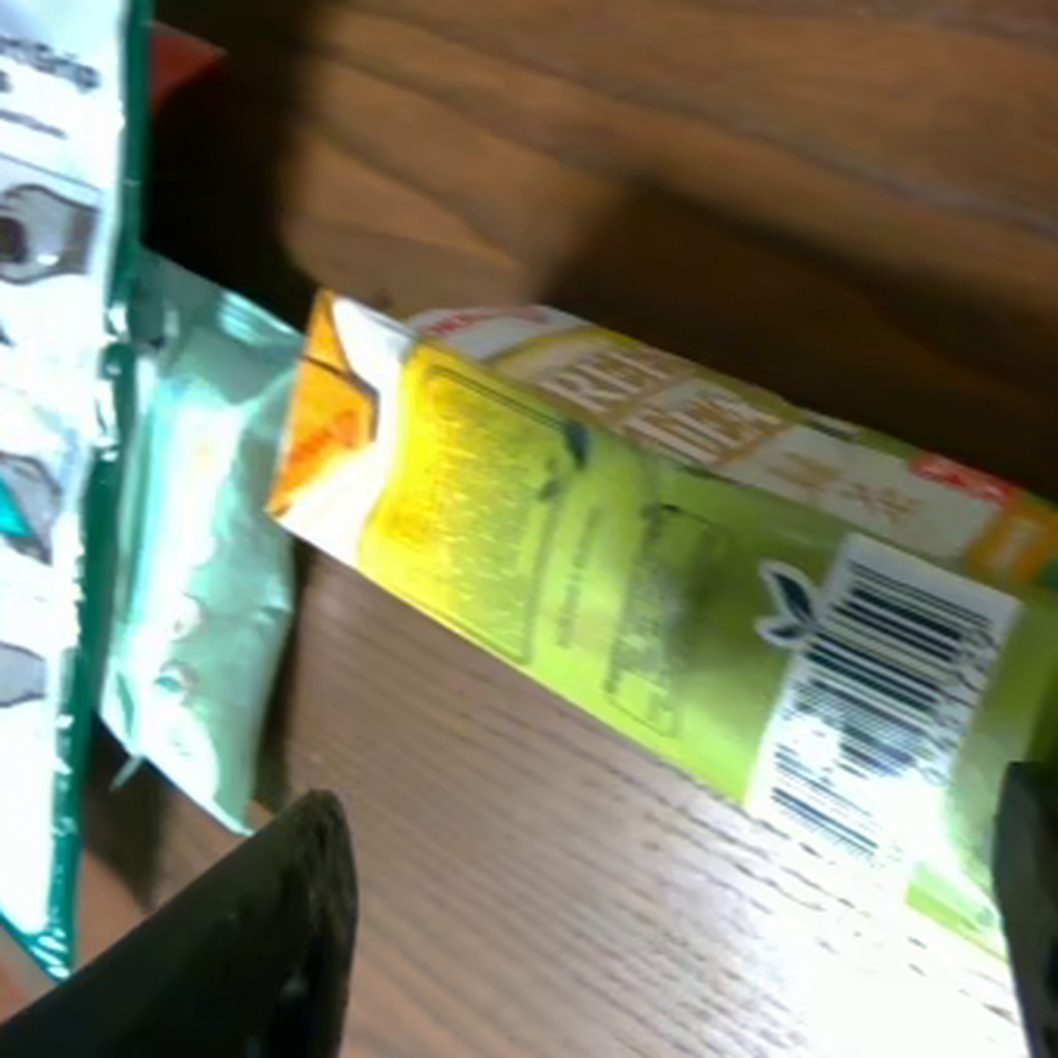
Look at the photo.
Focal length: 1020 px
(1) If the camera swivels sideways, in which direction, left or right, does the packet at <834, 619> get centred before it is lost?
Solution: right
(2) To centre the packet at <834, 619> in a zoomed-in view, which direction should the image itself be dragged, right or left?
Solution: left
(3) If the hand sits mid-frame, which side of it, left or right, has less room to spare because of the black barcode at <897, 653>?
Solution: right
